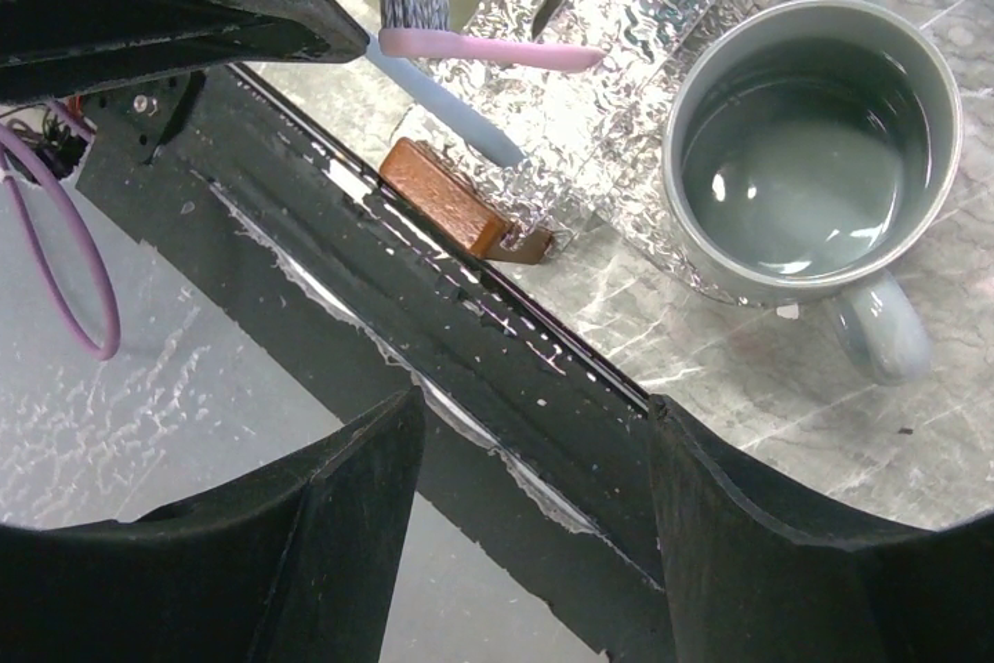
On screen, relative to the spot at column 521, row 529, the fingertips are higher.
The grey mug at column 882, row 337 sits 122 mm from the gripper's fingertips.
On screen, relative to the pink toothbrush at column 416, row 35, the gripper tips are lower.
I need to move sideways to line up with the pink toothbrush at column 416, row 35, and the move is 23 mm left.
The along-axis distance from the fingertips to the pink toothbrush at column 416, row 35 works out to 44 mm.
